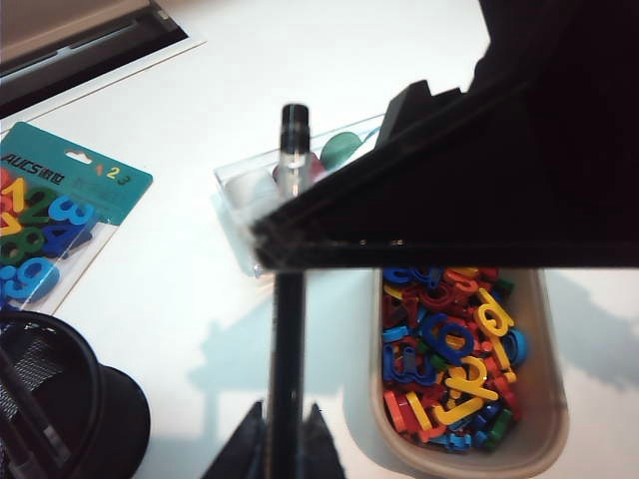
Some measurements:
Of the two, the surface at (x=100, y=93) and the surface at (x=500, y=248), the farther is the surface at (x=100, y=93).
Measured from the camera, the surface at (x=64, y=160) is 36.7 cm away.
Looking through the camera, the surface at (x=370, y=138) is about 36.0 cm away.
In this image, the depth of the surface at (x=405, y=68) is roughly 45.1 cm.
